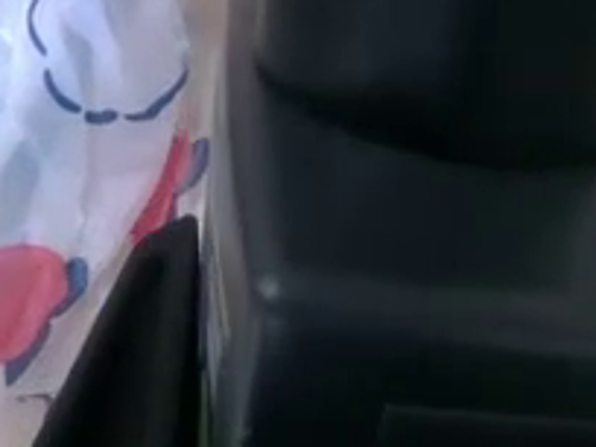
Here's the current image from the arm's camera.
Q1. Please verify whether the lens is less than 2.8 cm from the surface at (509, 208). (Y/N)
A1. N

Q2. From where the camera is, is the surface at (588, 328) the more distant one compared to the surface at (51, 121)? (Y/N)
A2. N

Q3. Give me the depth of the surface at (579, 235). Round it.
A3. 7 cm

Q4. How much distance separates the camera from the surface at (83, 135)? Round it.
A4. 19 cm

Q5. Would you say the surface at (182, 16) or the surface at (442, 197) is farther from the camera?
A5. The surface at (182, 16)

Q6. How far apart are the surface at (182, 16) and the surface at (51, 121) in real space, point to point? Round it.
A6. 3 cm

Q7. How far are the surface at (509, 208) and the surface at (588, 328) from each other? Round it.
A7. 1 cm

